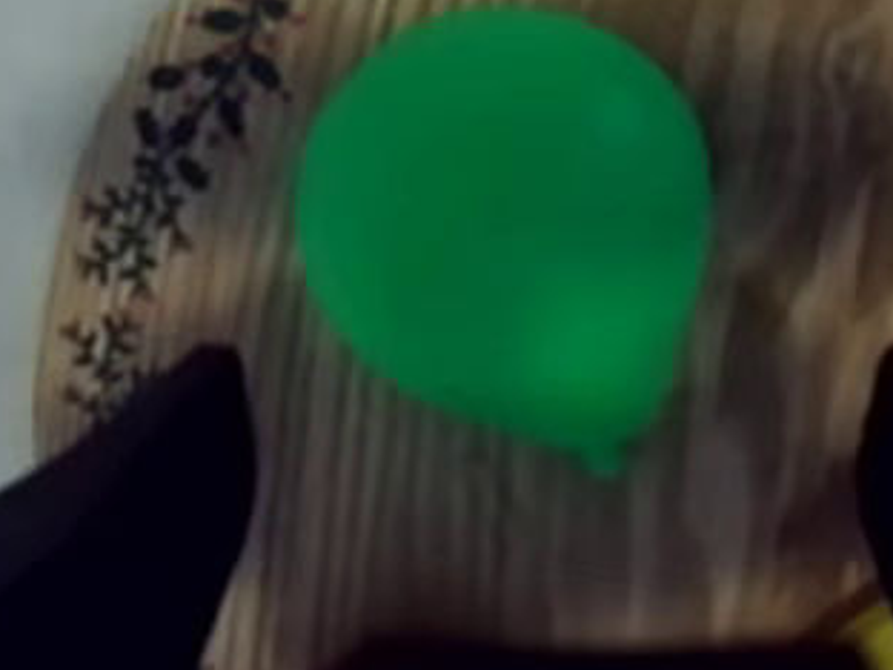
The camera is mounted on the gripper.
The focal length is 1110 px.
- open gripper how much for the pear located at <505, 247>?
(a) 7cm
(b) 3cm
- a
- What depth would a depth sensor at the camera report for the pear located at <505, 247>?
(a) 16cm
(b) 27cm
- a
